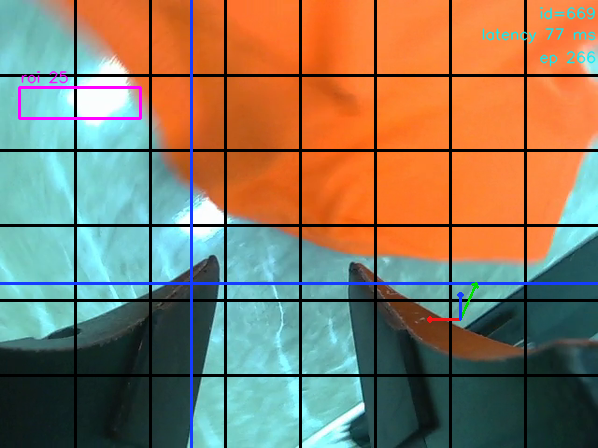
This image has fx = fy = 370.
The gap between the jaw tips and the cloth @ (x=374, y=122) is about 13.7 cm.
